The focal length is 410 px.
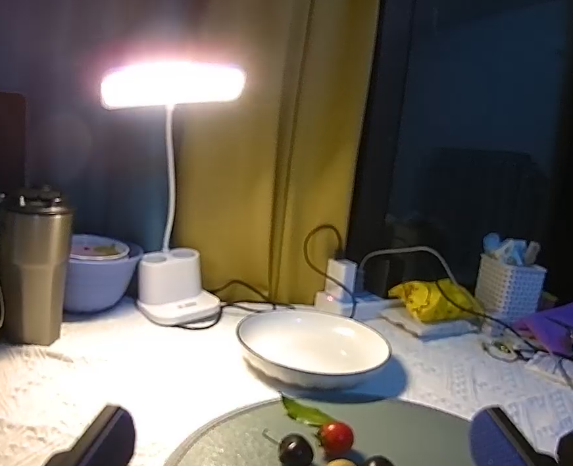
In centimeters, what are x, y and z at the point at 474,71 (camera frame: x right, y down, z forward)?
(39.4, -36.3, 75.3)

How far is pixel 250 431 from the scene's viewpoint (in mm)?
299

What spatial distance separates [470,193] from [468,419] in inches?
22.79

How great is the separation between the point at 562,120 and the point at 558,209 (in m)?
0.264

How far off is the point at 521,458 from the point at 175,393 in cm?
32.9

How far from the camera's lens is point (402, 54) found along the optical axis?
0.675 meters

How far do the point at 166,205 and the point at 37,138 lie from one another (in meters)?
0.238

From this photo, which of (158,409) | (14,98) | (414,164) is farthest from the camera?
(414,164)

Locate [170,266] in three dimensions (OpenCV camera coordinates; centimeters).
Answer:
(-15.8, 4.2, 53.0)

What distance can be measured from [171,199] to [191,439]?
1.088 ft

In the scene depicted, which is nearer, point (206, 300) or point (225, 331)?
point (225, 331)

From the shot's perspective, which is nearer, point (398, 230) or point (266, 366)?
point (266, 366)

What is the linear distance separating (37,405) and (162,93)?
32.6 cm

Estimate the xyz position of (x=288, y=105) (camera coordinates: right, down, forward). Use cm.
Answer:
(0.2, -18.6, 56.6)

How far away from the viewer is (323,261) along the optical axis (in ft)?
2.095

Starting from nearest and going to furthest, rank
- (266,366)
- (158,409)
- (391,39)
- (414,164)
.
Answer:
(158,409), (266,366), (391,39), (414,164)

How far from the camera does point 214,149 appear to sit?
0.555 meters

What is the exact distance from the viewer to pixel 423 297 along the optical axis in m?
0.578

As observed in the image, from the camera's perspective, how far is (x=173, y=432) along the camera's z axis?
11.17 inches

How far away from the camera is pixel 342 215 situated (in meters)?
0.619

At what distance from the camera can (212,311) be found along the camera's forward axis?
53.6 cm

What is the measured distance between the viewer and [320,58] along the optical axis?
55.2cm

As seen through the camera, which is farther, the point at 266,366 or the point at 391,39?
the point at 391,39
